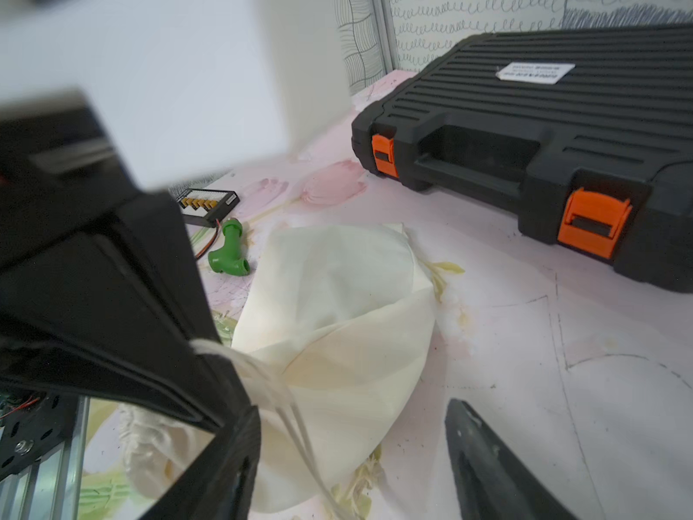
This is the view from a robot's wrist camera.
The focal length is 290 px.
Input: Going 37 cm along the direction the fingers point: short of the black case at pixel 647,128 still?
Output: No.
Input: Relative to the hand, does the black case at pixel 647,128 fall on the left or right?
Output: Right.
